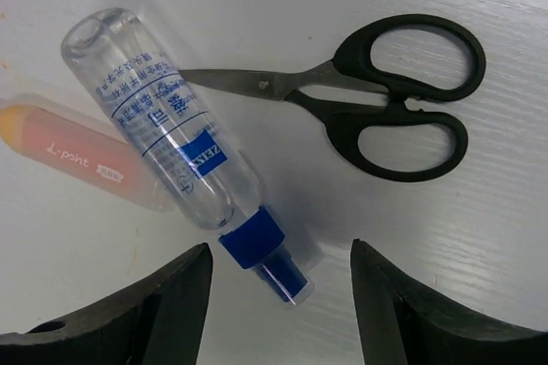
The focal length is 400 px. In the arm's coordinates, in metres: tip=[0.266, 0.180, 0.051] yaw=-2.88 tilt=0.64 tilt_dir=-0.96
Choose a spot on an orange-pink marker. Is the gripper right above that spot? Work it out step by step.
Orange-pink marker: pixel (40, 136)
Going straight down, the gripper lands at: (285, 243)
Gap right in the image ~ -0.114 m
Gap up in the image ~ 0.040 m
Image right, in the arm's axes = (cos(yaw), sin(yaw)) = (cos(-2.88), sin(-2.88)) = (-0.966, -0.259)
Image up, in the arm's axes = (-sin(yaw), cos(yaw)) = (0.259, -0.966)
Move = gap right * image right + gap up * image up = -0.114 * (-0.966, -0.259) + 0.040 * (0.259, -0.966) = (0.120, -0.009) m
Target = tip + move = (0.266, 0.180) + (0.120, -0.009) = (0.386, 0.171) m
Distance to move = sqrt(0.120**2 + (-0.009)**2) = 0.120 m
Lined up (within 0.02 m)? 0.120 >= 0.02, so no
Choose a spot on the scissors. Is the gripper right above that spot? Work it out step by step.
Scissors: pixel (350, 71)
Going straight down, the gripper lands at: (285, 243)
Gap right in the image ~ 0.022 m
Gap up in the image ~ 0.064 m
Image right, in the arm's axes = (cos(yaw), sin(yaw)) = (cos(-2.88), sin(-2.88)) = (-0.966, -0.259)
Image up, in the arm's axes = (-sin(yaw), cos(yaw)) = (0.259, -0.966)
Move = gap right * image right + gap up * image up = 0.022 * (-0.966, -0.259) + 0.064 * (0.259, -0.966) = (-0.005, -0.068) m
Target = tip + move = (0.266, 0.180) + (-0.005, -0.068) = (0.261, 0.112) m
Distance to move = sqrt((-0.005)**2 + (-0.068)**2) = 0.068 m
Lined up (within 0.02 m)? 0.068 >= 0.02, so no
